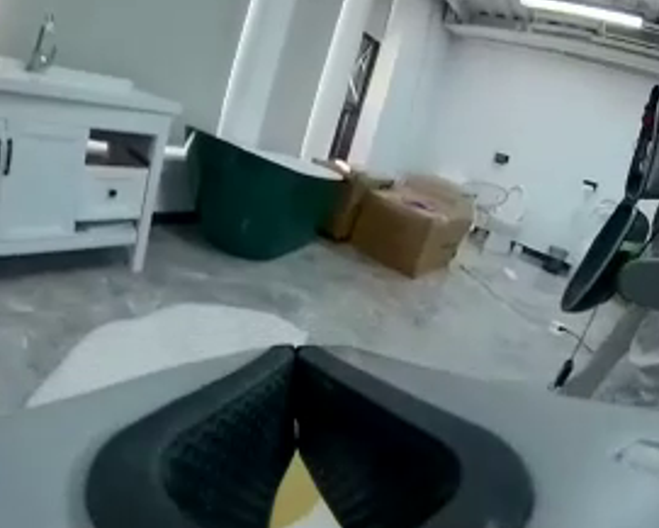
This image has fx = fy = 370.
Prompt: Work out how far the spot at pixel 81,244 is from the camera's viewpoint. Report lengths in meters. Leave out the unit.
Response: 1.195

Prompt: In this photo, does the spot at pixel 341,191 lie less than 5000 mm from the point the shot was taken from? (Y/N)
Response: Y

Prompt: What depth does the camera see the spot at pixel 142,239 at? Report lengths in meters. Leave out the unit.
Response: 1.403

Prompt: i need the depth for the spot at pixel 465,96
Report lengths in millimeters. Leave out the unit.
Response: 3839

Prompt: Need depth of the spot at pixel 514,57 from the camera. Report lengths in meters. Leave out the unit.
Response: 3.472

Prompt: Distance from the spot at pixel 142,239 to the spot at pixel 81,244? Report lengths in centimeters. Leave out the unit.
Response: 25.7

